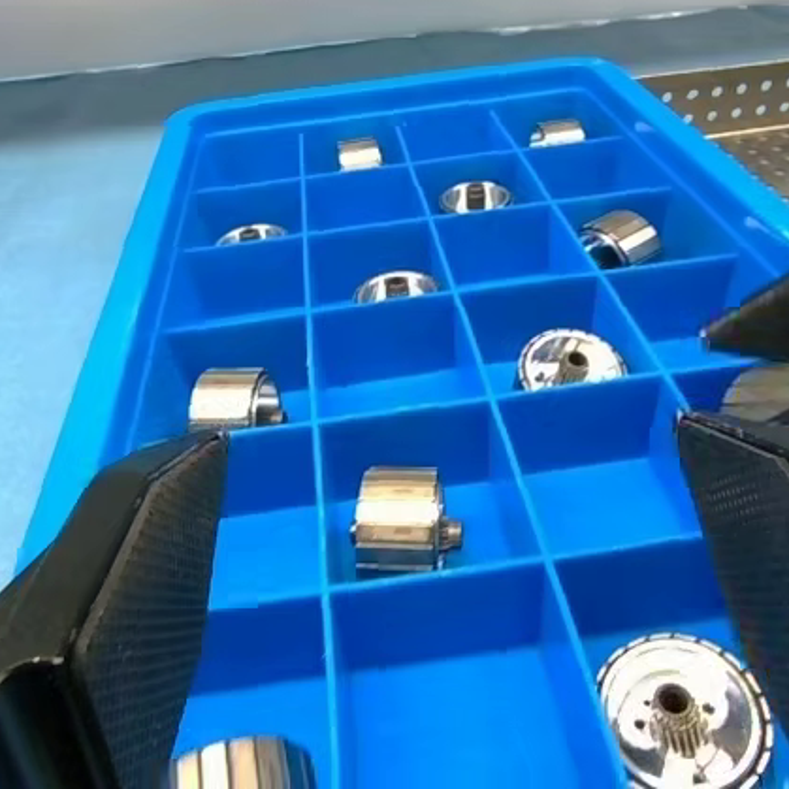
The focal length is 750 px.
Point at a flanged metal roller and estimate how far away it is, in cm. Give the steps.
Pixel: (230, 398)
Edges: (191, 400), (280, 396)
Apparent size = √((280 - 191)² + (400 - 396)²) = 89 px
Physical size ≈ 2.8 cm
Distance from the camera = focal length × physical size / apparent size = 750 × 2.8 / 89 = 23.6 cm
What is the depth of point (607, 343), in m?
0.25
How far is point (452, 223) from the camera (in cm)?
28.7
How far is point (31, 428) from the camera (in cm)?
28.1
